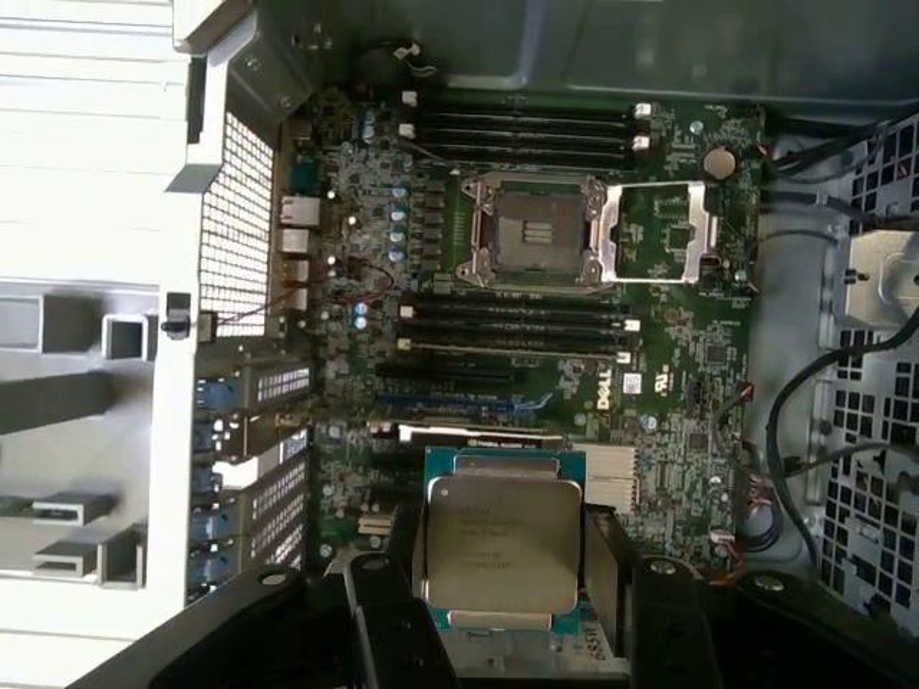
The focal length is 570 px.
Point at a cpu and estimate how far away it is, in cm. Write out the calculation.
Position in the image: (498, 540)
Edge pixels: (499, 627), (503, 451)
Apparent size = sqrt((503 - 499)^2 + (627 - 451)^2) = 176 px
Real size ≈ 5.0 cm
Depth = focal length * real size / apparent size = 570 * 5.0 / 176 = 16.2 cm
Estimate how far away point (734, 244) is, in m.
0.37
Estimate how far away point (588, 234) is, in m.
0.37
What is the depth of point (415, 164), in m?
0.37
